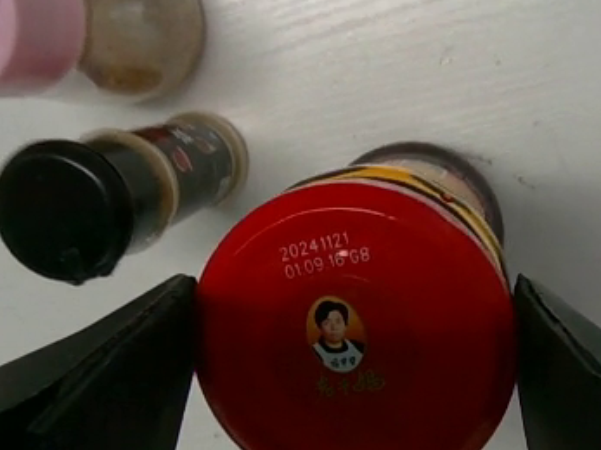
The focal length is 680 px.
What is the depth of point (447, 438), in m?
0.13
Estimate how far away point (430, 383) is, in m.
0.13
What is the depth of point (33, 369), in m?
0.09
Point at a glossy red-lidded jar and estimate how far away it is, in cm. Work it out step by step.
Position in the image: (355, 362)
Opposite edges: (201, 349), (511, 310)
Size in the image = sqrt((511 - 201)**2 + (349 - 310)**2) = 312 px
True size ~ 6.2 cm
Depth = focal length * true size / size in the image = 680 * 6.2 / 312 = 13.5 cm
